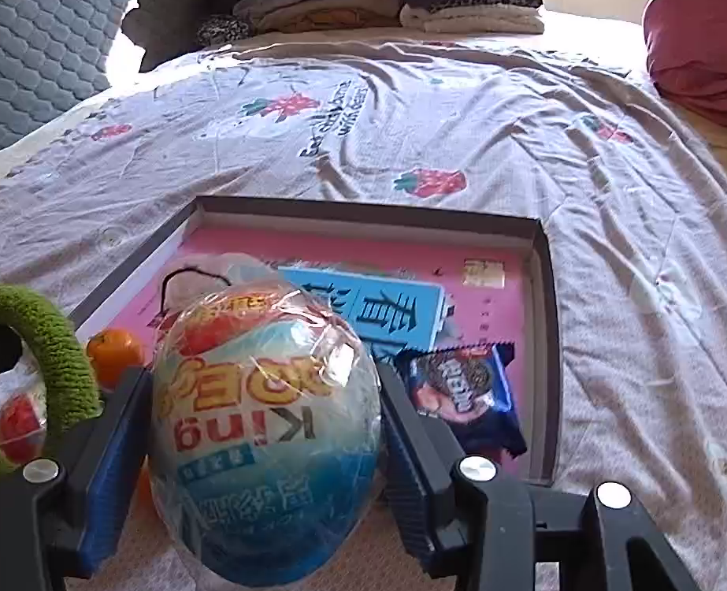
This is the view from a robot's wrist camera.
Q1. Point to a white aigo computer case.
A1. No white aigo computer case in view.

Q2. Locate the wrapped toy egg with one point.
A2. (266, 433)

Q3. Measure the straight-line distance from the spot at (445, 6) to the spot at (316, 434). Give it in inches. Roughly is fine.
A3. 49

